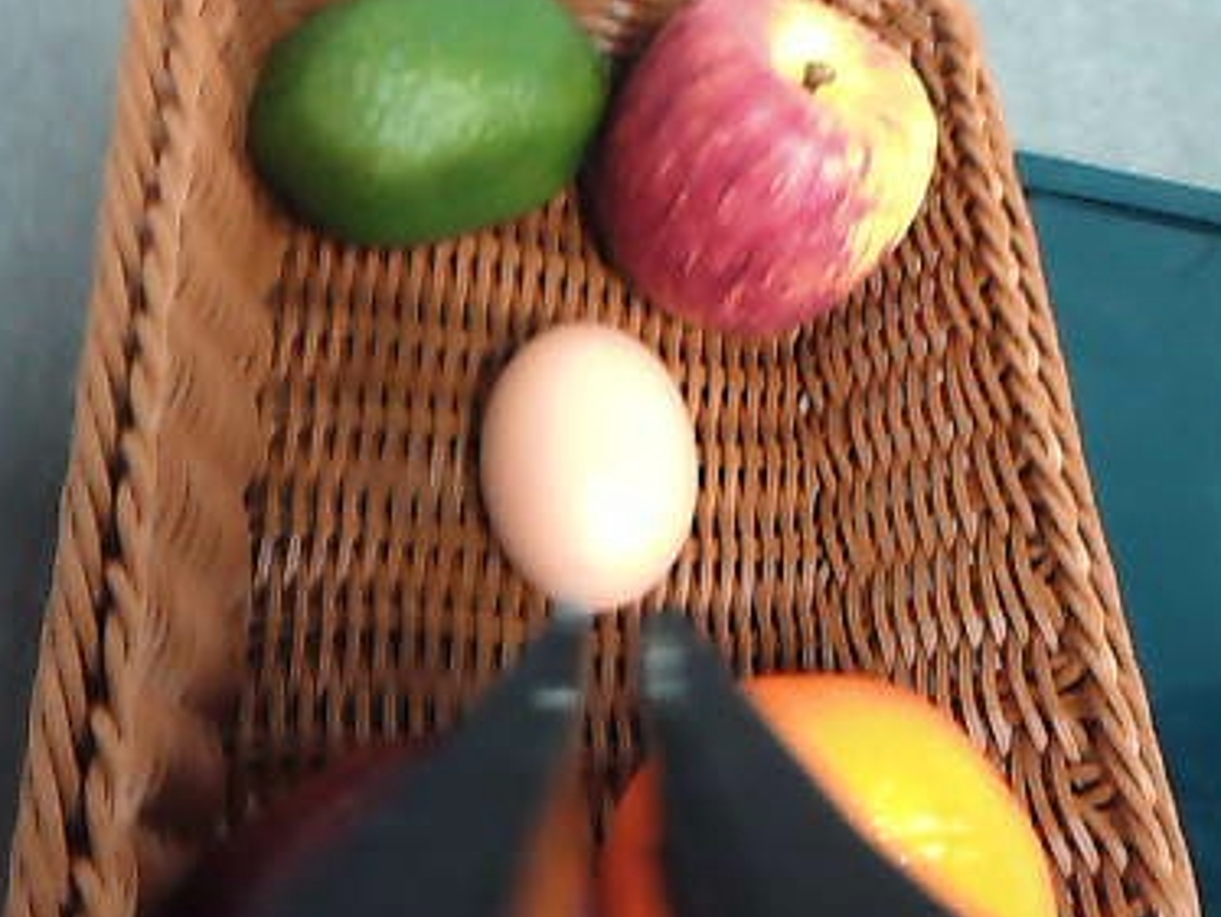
Q1. Versus the apple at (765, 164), is the basket at (285, 595) further right or further left in the image?
A1. left

Q2. in this photo, which way does the egg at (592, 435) have to slide to end up at the basket at (285, 595): right or left?
A2. left

Q3. Based on the photo, is the apple too wide to grip with fingers that open to 1 inch? Yes or no?
A3. yes

